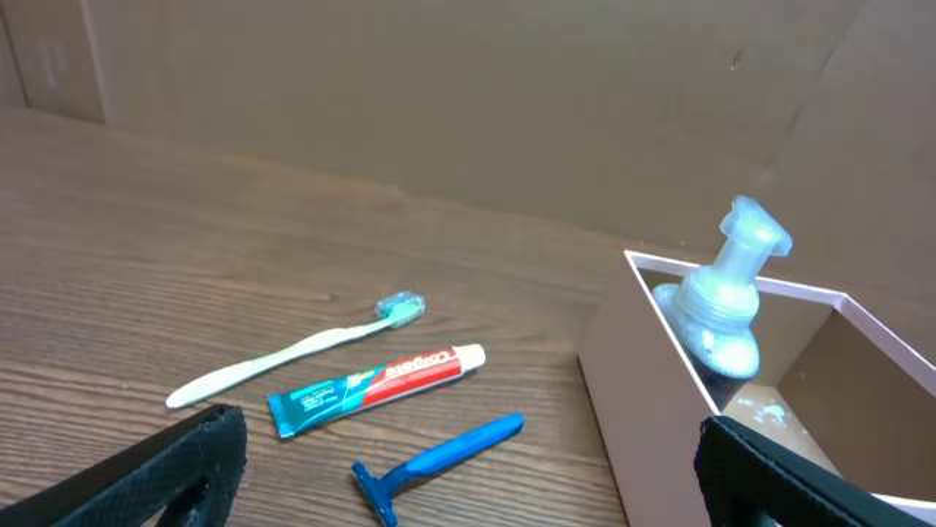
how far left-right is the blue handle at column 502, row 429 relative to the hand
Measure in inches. right: 0.8 inches
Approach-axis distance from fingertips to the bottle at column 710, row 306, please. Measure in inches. 6.2 inches
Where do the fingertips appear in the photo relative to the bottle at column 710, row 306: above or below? below
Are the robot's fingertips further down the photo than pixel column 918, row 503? no
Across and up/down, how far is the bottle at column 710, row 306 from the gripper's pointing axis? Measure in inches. right: 5.3 inches and down: 2.6 inches
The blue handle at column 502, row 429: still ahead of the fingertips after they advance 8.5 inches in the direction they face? no
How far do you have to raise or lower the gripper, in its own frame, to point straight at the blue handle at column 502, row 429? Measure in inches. down: 6.0 inches
